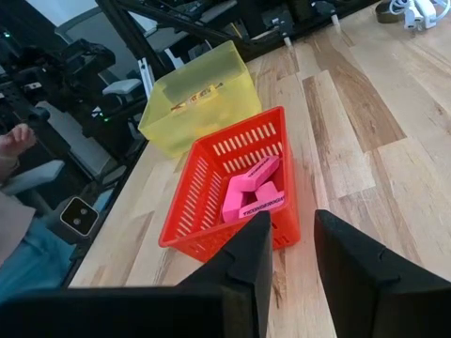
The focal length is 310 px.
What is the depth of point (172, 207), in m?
0.272
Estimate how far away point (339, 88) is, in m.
0.428
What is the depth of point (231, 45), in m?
0.637
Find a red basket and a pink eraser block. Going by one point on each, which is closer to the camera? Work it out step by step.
Red basket: at (228, 150), depth ≈ 35.6 cm
Pink eraser block: at (256, 176), depth ≈ 31.5 cm
Compare the depths: 31.5 < 35.6
Closer: pink eraser block
